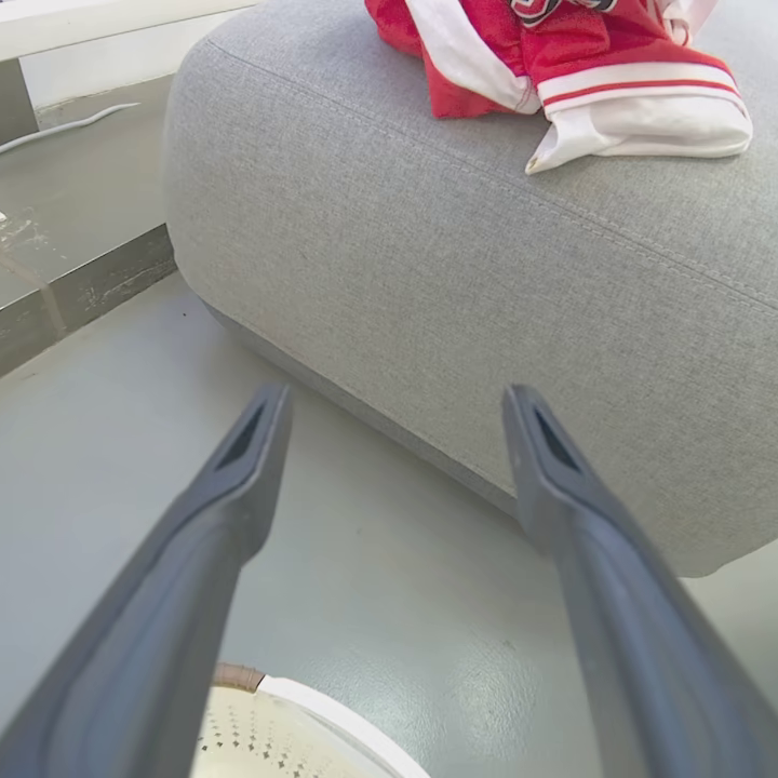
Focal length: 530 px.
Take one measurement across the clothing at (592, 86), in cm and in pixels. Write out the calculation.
True span ≈ 18.0 cm
Edge pixels: (429, 86), (737, 86)
Span in pixels = 737 - 429 = 308 px
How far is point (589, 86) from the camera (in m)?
0.283
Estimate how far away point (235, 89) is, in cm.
36.8
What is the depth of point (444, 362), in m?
0.375
